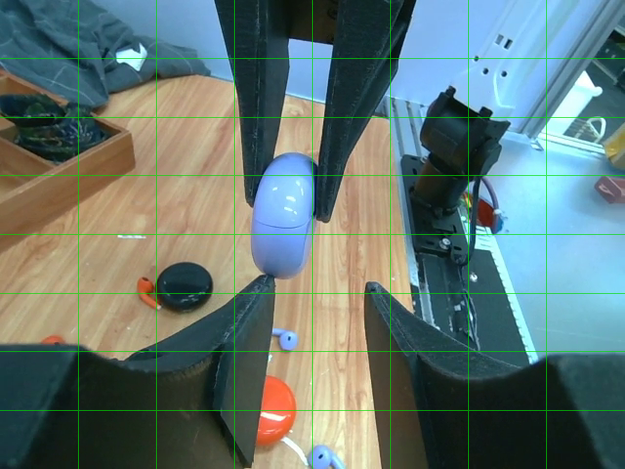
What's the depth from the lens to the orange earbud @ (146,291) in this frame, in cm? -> 33.4 centimeters
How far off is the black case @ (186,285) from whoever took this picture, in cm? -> 33.4 centimeters
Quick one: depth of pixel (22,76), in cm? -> 45.7 centimeters
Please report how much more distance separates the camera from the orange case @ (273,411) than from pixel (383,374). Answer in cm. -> 17.6 centimeters
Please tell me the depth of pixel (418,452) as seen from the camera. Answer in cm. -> 6.9 centimeters
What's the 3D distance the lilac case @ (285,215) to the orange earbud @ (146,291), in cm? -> 25.6 centimeters
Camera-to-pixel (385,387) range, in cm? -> 9.6 centimeters
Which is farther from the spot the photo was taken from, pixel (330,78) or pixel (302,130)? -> Pixel (302,130)
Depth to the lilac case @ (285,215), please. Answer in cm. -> 12.7 centimeters
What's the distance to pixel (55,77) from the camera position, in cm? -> 48.1 centimeters
